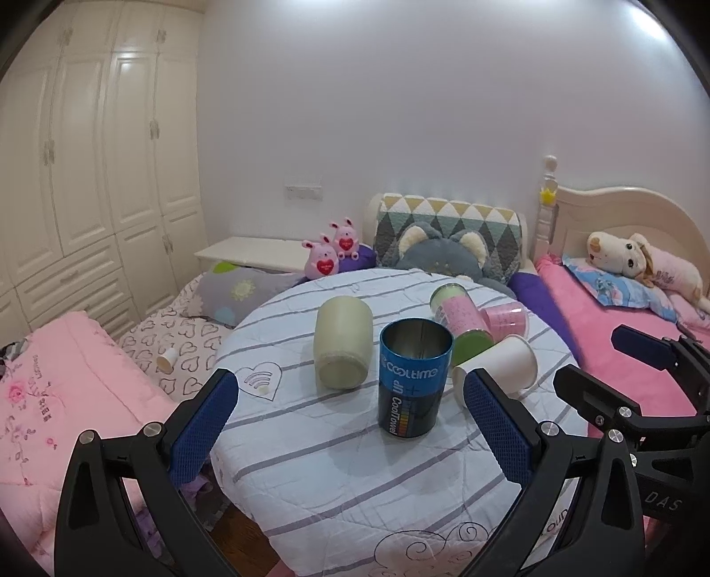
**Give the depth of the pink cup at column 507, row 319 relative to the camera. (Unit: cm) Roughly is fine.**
It's roughly 35 cm from the lens.

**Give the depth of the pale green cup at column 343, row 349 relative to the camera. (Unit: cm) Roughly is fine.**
It's roughly 29 cm from the lens.

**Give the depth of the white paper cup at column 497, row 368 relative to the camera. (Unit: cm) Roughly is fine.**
It's roughly 25 cm from the lens.

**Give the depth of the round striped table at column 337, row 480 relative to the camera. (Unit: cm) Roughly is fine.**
It's roughly 20 cm from the lens.

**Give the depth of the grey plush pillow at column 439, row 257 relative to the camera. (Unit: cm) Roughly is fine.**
It's roughly 100 cm from the lens.

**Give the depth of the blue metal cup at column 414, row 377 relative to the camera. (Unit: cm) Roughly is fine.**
It's roughly 21 cm from the lens.

